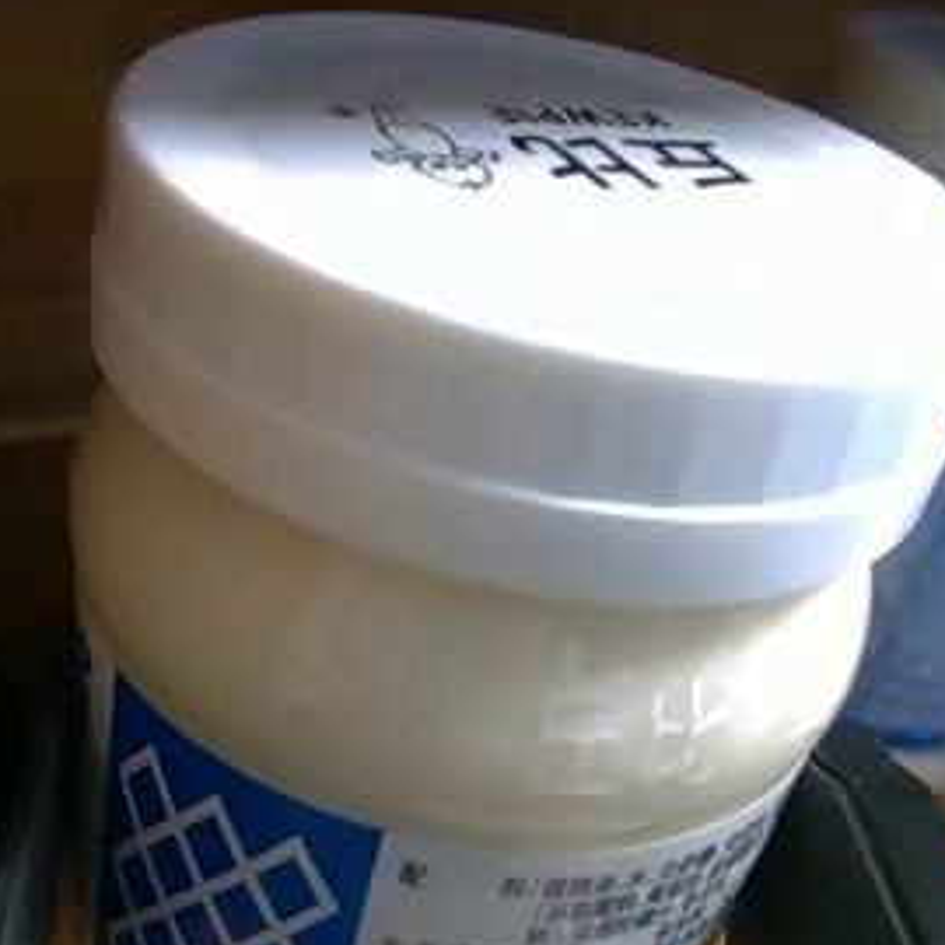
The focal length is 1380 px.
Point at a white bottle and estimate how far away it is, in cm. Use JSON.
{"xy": [537, 362], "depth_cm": 6.0}
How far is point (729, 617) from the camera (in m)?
0.070
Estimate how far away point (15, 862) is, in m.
0.078
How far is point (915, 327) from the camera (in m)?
0.067
